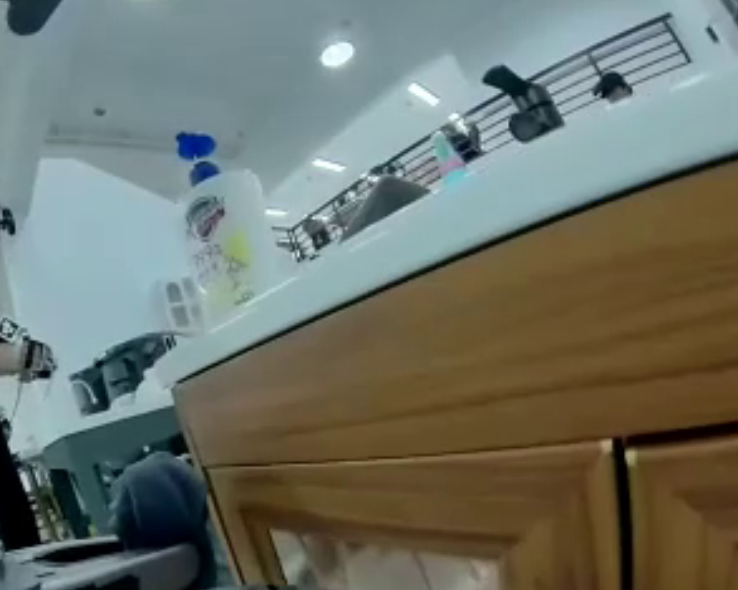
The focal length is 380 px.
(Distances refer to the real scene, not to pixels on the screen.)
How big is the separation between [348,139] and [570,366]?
690.1cm

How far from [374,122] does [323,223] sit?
1852 millimetres

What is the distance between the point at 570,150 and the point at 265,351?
16.7 centimetres

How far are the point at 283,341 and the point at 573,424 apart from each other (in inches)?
5.50

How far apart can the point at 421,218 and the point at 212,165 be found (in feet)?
0.899

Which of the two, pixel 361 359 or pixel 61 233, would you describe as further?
pixel 61 233

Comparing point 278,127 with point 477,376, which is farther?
point 278,127

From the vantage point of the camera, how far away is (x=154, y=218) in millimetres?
3963

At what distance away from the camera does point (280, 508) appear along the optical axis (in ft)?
0.694

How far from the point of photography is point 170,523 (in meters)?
0.166

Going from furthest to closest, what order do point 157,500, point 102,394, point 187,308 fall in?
point 187,308, point 102,394, point 157,500

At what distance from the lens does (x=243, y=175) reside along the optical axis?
33.5 centimetres

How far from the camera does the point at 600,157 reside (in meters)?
0.115

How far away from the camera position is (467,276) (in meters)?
0.143

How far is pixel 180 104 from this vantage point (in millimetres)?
4819

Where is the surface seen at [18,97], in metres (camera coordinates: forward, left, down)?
(1.598, 1.840, -1.290)

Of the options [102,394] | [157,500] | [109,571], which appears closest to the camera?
[109,571]

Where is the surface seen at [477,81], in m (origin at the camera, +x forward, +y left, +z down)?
(5.485, -1.586, -3.040)

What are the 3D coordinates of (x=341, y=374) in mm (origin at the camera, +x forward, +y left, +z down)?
(178, 12, 37)

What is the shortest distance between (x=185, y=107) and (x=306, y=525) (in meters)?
5.974

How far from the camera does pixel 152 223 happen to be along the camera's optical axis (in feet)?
12.844

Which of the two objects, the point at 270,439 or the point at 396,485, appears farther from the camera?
the point at 270,439

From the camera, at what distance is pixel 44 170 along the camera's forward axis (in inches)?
122.80
